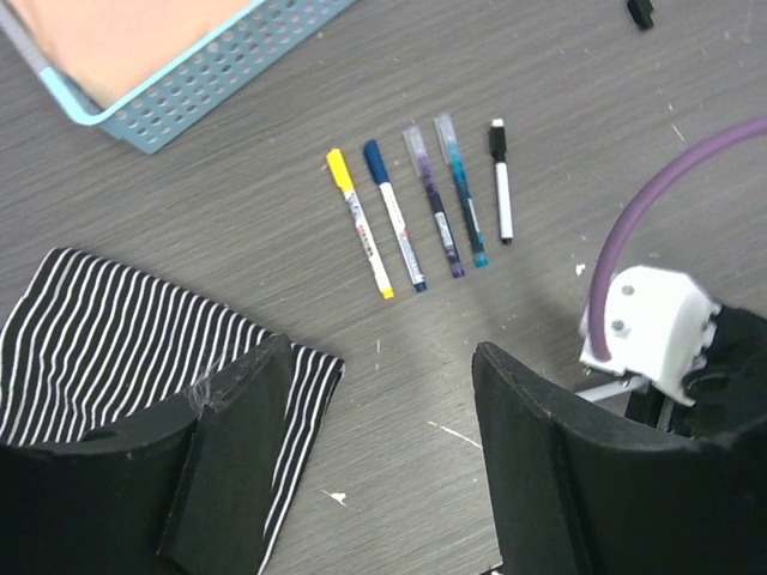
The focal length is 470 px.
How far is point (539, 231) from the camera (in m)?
0.406
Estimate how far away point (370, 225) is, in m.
0.413
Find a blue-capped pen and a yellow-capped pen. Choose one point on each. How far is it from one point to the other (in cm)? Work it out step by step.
Blue-capped pen: at (444, 125), depth ≈ 41.7 cm
Yellow-capped pen: at (337, 164), depth ≈ 41.1 cm
Difference across the image ≈ 10.1 cm
Depth difference = 41.7 - 41.1 = 0.6 cm
Straight-line distance = sqrt(difference across the image^2 + depth difference^2) = sqrt(10.1^2 + 0.6^2) = 10.1 cm
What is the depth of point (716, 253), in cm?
39.6
